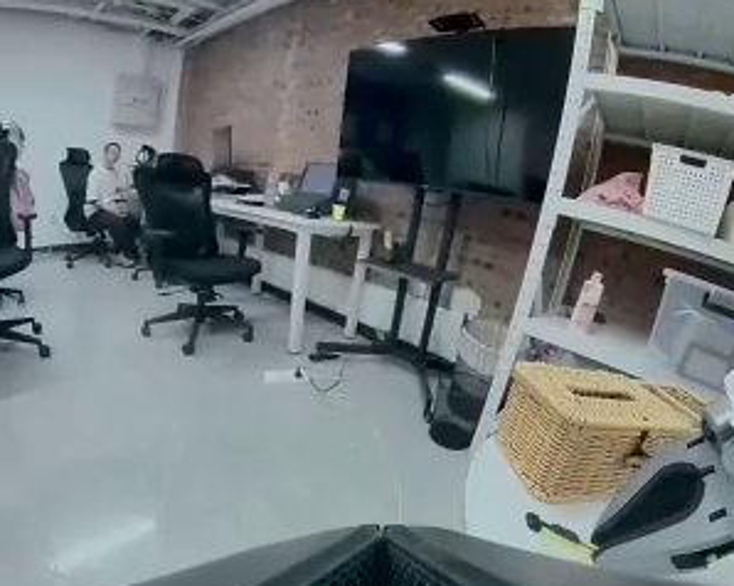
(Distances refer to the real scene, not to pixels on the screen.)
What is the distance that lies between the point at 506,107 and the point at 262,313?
2.084 m

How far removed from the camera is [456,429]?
157.6 centimetres

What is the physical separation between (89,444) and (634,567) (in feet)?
5.238

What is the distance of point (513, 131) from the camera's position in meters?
1.443

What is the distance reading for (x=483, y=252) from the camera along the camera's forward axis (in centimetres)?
208.0

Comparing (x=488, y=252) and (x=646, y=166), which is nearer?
(x=646, y=166)

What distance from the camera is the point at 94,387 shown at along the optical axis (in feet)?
4.868

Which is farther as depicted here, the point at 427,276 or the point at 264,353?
the point at 264,353

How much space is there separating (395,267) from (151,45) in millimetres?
4724

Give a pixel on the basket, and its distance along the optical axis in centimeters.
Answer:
(587, 429), 28.8 centimeters

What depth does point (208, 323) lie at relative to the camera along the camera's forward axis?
240.7 cm

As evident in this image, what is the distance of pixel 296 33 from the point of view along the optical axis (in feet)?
9.480

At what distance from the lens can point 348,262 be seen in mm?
2680

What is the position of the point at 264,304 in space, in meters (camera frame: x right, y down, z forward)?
(-0.828, 0.080, 2.967)

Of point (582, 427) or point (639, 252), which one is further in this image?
point (639, 252)

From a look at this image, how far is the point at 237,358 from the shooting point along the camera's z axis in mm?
2000

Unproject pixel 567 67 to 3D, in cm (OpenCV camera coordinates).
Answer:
(75.3, -89.6, 124.9)

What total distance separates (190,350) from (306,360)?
0.655m
